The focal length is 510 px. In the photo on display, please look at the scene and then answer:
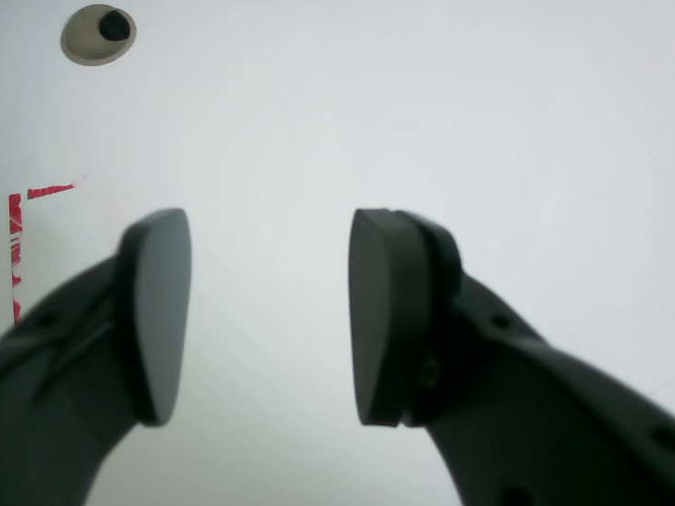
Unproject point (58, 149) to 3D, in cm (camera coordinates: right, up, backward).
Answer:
(-22.7, 8.4, -39.1)

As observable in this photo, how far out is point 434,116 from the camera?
15.99 inches

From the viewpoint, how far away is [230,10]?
447 millimetres

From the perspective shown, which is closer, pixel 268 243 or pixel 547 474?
pixel 547 474

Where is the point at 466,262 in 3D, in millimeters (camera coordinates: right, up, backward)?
(88, -7, -361)

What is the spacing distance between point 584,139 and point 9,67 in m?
0.478

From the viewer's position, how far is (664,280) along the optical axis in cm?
35.7

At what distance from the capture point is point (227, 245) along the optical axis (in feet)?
1.193

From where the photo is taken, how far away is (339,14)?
17.52 inches

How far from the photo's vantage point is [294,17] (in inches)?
17.49

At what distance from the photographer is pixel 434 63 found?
1.395ft

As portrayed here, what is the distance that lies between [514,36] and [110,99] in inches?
13.29

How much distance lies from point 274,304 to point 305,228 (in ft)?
0.199

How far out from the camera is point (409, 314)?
0.284ft

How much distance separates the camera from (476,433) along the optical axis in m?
0.083

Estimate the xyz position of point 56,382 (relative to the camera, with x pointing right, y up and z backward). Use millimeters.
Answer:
(-42, -20, -71)

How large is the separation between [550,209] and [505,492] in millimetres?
331

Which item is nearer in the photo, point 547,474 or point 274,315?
point 547,474

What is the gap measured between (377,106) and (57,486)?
37.8 cm

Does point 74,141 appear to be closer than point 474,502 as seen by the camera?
No

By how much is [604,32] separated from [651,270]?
0.665 ft
